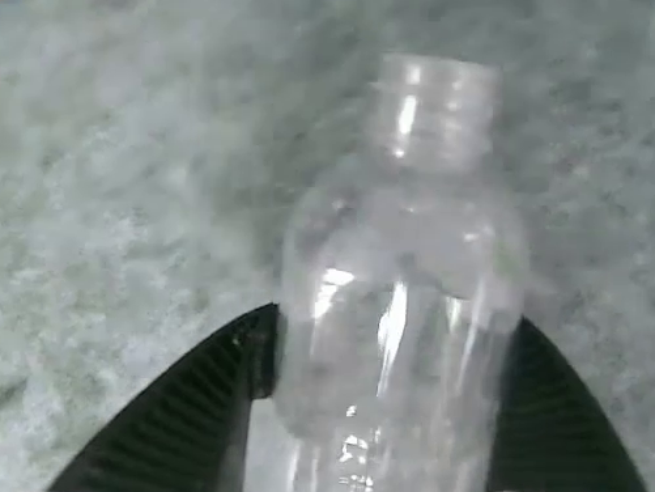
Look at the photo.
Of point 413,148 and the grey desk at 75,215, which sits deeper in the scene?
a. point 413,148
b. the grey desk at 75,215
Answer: b. the grey desk at 75,215
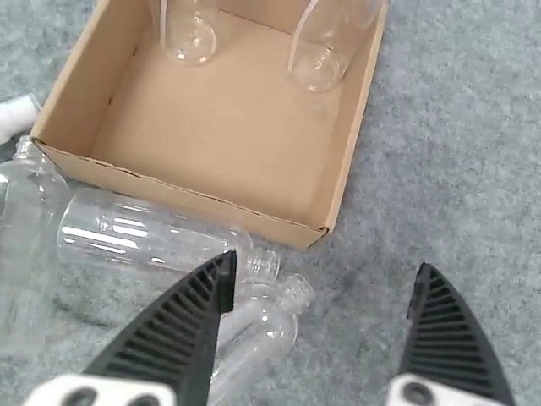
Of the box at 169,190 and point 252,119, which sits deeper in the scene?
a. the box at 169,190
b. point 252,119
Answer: b. point 252,119
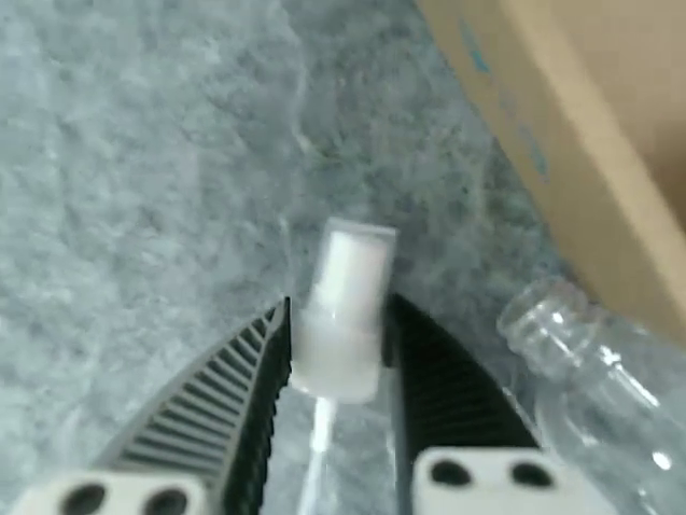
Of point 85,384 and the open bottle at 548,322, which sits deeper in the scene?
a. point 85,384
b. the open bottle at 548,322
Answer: a. point 85,384
